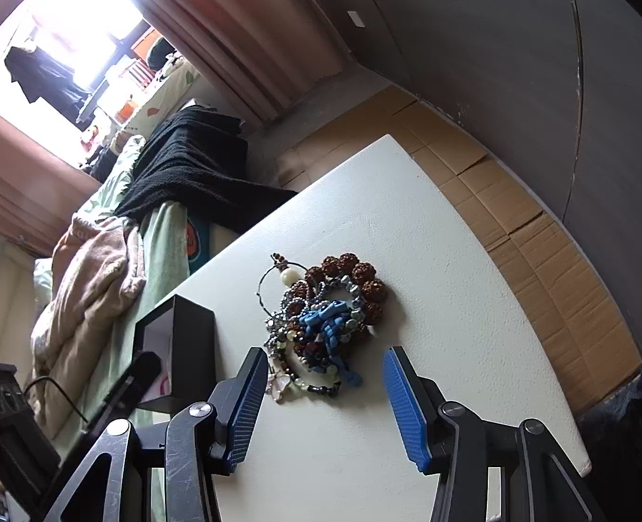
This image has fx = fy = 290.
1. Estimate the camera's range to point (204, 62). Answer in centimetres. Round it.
111 cm
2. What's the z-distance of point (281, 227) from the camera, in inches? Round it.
13 in
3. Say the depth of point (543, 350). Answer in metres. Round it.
0.14 m
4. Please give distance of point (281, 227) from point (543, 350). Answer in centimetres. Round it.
28 cm
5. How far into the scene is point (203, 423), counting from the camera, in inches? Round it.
3 in
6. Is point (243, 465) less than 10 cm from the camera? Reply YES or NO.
NO
